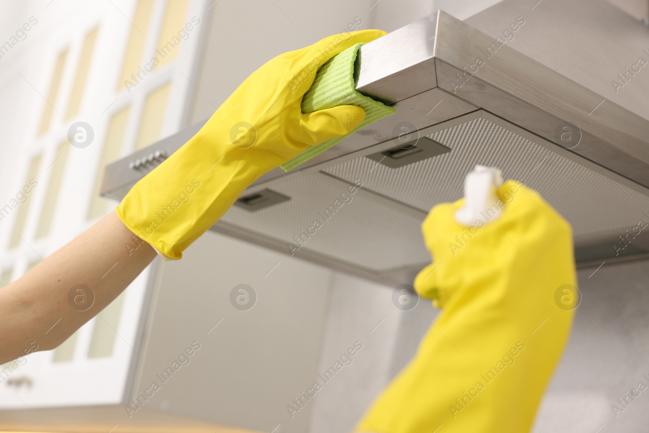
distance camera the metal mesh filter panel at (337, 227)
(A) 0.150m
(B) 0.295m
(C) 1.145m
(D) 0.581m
C
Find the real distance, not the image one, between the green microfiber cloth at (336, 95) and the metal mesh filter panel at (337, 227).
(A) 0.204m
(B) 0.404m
B
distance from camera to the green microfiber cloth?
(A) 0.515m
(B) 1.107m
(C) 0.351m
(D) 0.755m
D
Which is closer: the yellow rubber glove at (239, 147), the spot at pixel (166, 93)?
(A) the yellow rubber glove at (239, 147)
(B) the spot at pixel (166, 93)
A
